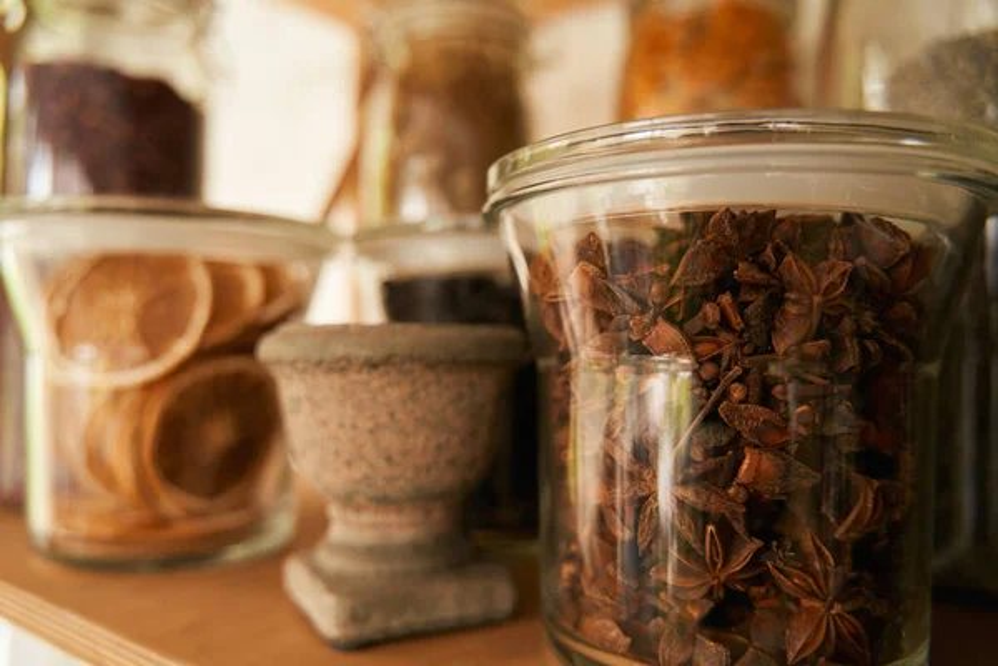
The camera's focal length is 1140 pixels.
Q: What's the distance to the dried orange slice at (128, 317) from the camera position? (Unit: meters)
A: approx. 0.391 meters
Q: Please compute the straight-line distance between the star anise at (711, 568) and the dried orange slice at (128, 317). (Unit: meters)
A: approx. 0.222 meters
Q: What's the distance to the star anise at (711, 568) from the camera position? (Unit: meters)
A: approx. 0.274 meters
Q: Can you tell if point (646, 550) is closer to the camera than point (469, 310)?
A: yes
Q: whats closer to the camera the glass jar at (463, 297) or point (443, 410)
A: point (443, 410)
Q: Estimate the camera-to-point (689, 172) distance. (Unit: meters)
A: approx. 0.279 meters
